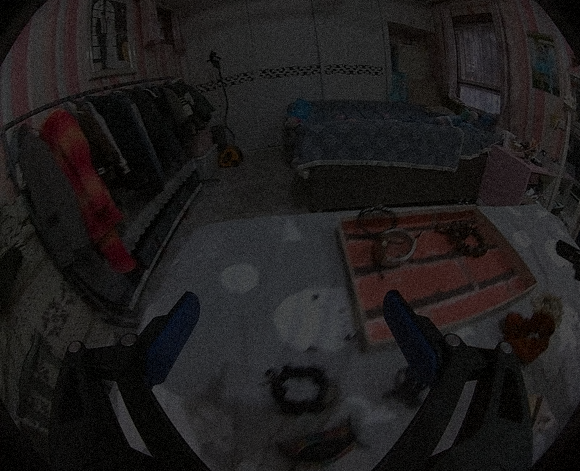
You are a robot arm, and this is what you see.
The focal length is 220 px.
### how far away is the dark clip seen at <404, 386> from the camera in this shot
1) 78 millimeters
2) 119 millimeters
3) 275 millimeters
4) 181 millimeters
4)

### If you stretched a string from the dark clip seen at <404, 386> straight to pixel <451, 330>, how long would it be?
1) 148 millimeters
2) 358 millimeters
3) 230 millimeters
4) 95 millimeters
4)

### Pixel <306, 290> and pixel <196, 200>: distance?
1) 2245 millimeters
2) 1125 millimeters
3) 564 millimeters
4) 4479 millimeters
1)

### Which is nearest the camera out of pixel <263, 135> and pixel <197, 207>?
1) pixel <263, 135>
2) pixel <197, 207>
2)

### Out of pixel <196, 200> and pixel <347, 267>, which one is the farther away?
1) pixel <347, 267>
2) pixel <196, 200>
2)

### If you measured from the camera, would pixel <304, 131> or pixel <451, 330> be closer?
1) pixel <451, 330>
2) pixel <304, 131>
1)

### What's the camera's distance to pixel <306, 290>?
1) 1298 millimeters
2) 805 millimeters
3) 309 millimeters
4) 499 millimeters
3)

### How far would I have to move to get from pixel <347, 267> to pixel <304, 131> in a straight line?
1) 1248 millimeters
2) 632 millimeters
1)

